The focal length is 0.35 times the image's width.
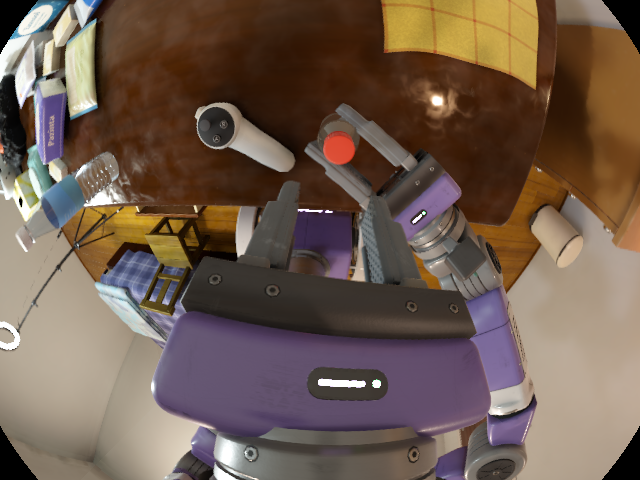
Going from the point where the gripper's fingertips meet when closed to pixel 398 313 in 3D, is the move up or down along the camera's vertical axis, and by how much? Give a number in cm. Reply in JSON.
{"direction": "down", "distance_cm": 4.5}

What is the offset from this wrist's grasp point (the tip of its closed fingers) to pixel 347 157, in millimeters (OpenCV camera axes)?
(13, -40, 11)

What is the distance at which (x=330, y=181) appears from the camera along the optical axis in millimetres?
292

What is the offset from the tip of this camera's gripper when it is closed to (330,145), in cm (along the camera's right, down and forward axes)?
(-0.1, -4.7, 0.6)

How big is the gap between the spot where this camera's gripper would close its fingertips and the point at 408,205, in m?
0.081

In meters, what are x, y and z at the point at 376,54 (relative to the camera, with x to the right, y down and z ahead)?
(0.063, -0.207, 0.183)

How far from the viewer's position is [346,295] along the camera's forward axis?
0.212 feet

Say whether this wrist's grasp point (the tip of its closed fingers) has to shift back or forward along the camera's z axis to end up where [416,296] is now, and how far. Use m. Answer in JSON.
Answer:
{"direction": "back", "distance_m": 0.084}

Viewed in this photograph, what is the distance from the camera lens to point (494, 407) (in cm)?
15.8

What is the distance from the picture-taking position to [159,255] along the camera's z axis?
1004 millimetres

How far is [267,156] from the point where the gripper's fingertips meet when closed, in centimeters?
13.9

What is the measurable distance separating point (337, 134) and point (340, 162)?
0.87 inches

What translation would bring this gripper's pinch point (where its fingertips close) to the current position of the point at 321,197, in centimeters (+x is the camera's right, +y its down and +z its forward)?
(-0.6, -3.6, 15.7)

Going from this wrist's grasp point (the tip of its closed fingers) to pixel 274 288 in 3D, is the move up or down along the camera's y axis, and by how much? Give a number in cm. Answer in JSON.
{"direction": "down", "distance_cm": 3.7}

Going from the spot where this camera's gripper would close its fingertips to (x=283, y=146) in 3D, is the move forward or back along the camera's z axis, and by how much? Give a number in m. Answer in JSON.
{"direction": "forward", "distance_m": 0.104}

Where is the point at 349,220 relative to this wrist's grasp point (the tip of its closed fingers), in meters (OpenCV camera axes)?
(0.106, -0.052, 0.704)

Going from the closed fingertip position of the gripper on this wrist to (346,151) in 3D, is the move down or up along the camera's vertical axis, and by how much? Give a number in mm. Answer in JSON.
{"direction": "up", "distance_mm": 44}

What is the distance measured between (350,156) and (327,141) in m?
0.021

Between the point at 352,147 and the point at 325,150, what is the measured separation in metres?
0.021

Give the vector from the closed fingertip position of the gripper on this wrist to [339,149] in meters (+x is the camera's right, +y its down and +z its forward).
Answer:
(0.006, -0.045, 0.007)
